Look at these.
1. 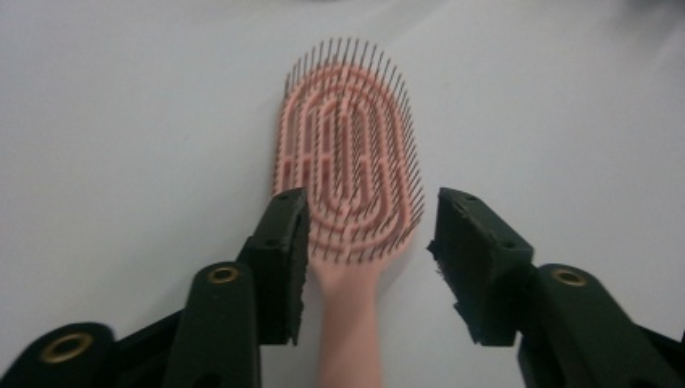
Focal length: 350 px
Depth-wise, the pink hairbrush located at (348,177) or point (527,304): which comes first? point (527,304)
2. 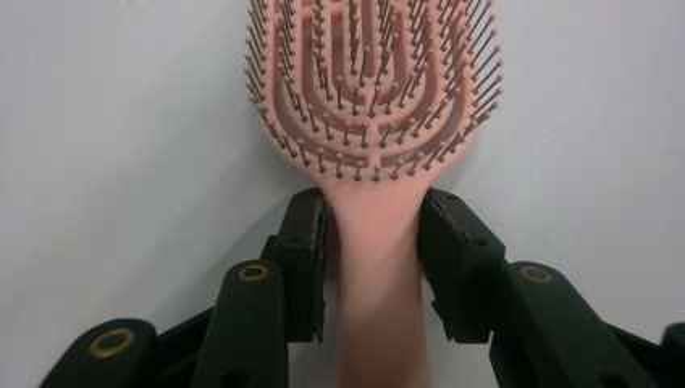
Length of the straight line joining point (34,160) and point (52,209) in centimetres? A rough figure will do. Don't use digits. two centimetres
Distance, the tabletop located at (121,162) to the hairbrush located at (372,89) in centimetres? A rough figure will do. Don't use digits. nine centimetres
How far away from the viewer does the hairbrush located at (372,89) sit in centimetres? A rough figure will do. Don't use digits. nine centimetres
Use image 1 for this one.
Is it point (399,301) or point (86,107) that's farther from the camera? point (86,107)
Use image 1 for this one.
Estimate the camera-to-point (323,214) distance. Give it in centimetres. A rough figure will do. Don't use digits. sixteen centimetres
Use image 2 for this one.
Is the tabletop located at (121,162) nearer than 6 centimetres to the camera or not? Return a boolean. false
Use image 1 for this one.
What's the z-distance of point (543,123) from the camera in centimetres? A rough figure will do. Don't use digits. twenty-three centimetres
